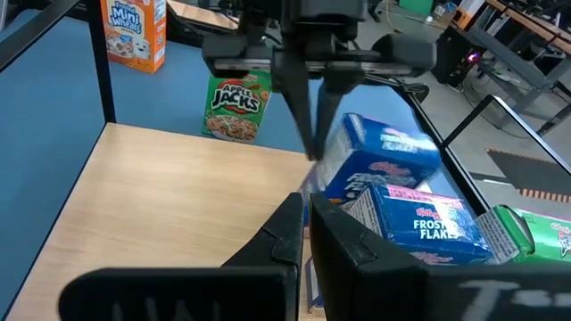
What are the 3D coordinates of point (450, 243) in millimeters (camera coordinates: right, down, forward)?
(92, 46, 160)

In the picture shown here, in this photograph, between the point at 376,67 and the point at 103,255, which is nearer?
the point at 103,255

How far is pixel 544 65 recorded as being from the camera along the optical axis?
3057mm

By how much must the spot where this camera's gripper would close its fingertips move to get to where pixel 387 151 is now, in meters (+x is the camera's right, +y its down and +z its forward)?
(0.056, -0.025, 0.079)

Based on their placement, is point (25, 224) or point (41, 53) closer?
point (25, 224)

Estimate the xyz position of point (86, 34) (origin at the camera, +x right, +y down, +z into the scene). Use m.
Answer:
(-0.323, -0.206, 0.471)

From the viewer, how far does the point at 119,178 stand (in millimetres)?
263

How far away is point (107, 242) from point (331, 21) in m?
0.235

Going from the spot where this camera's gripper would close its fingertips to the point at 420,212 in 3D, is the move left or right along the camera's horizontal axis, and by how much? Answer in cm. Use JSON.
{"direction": "right", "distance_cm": 6.7}

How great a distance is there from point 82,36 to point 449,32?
3.761 metres

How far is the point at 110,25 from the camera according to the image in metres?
0.407

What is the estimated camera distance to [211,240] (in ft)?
0.815

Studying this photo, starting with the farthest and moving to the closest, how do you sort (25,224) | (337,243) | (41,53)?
(41,53) → (25,224) → (337,243)

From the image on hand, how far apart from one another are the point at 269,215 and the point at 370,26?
4060 millimetres

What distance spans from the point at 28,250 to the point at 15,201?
53 millimetres

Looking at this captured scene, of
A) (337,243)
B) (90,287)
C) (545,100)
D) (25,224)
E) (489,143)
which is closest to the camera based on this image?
(90,287)

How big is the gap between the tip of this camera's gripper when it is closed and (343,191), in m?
0.102

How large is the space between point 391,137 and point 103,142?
0.264 metres

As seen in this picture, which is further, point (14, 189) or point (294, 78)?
point (14, 189)

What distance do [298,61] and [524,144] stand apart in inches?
132.84

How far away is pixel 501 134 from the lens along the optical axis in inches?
108.04

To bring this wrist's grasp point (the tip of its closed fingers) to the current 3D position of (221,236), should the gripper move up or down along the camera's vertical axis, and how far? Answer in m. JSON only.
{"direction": "down", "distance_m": 0.048}

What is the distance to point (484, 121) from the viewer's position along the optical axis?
2828mm

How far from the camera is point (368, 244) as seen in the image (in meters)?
0.067

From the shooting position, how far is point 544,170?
8.096ft

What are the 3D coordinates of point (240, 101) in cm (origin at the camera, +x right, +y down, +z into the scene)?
(-5.3, -7.2, 35.4)

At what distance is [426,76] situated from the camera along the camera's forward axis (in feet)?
10.706
